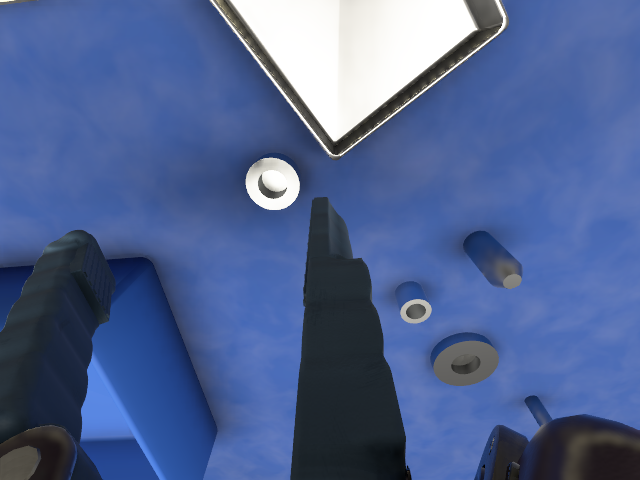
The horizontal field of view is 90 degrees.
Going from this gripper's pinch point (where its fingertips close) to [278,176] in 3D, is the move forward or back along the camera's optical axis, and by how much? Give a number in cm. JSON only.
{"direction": "forward", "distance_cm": 6.9}

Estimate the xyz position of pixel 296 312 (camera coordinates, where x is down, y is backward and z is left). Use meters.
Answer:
(0.075, -0.327, 0.024)

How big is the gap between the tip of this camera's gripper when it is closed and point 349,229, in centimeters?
9.4

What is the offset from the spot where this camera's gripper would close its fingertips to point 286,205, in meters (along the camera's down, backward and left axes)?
(-0.019, -0.061, 0.023)

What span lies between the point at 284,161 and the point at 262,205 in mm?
40

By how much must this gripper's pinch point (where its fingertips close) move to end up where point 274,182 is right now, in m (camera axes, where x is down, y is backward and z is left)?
(-0.039, -0.071, 0.034)

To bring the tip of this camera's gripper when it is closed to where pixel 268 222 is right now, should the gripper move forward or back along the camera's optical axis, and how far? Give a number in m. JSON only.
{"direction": "forward", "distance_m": 0.088}

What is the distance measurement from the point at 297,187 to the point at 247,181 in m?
0.04

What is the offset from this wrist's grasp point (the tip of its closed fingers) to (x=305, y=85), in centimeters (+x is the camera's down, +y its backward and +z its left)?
(-10.2, -3.4, 0.7)

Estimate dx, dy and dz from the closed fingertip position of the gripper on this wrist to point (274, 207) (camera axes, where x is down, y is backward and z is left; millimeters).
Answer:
(-17, -62, 33)

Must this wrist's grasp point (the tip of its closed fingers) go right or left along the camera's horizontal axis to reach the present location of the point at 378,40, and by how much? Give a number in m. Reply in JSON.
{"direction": "right", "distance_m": 0.043}

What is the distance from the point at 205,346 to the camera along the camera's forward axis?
35.1cm

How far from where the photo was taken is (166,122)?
24.5 cm

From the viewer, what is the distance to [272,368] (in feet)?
1.20

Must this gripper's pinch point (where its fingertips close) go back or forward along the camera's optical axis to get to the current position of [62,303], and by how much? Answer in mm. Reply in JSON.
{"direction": "back", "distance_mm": 71}

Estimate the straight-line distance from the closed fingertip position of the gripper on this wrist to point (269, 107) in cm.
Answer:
10.7

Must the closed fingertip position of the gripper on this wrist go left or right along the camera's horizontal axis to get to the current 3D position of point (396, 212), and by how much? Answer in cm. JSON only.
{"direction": "right", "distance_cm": 7.0}

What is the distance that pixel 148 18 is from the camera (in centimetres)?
21.4

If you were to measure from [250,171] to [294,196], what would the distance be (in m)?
0.04

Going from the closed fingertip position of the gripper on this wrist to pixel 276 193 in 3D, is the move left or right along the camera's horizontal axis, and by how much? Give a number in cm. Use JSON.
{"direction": "left", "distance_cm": 3.2}
